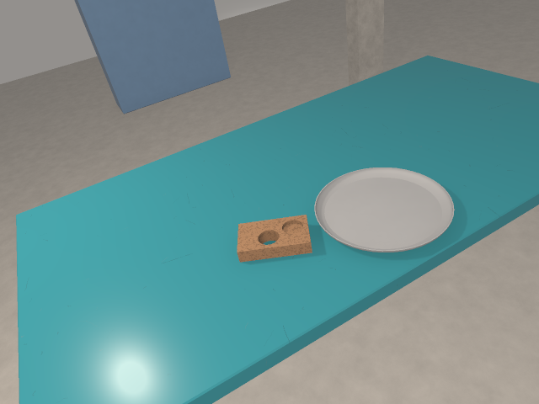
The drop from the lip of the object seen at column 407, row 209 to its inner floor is 11 mm.
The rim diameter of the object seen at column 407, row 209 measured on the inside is 209 mm.
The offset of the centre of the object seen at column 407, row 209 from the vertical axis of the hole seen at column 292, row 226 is 148 mm.
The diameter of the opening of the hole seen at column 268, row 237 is 32 mm.
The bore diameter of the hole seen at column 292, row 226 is 32 mm.
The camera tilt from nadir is 54 deg.
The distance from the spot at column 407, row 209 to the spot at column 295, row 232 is 183 mm.
